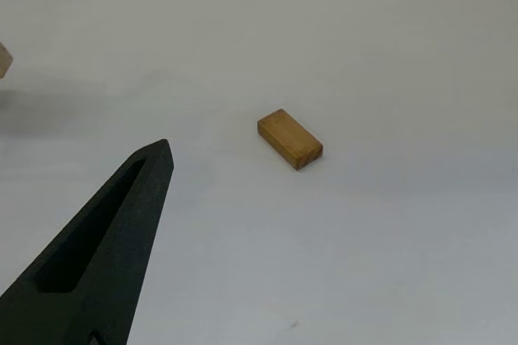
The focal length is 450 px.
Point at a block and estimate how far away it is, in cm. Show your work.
Position in the image: (293, 142)
Edge pixels: (277, 151), (301, 126)
Apparent span = √((301 - 277)² + (151 - 126)²) = 35 px
Actual span ≈ 3.1 cm
Distance from the camera = focal length · actual span / apparent span = 450 · 3.1 / 35 = 39.9 cm
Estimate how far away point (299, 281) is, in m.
0.324
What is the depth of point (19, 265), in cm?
32.9
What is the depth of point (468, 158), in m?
0.404
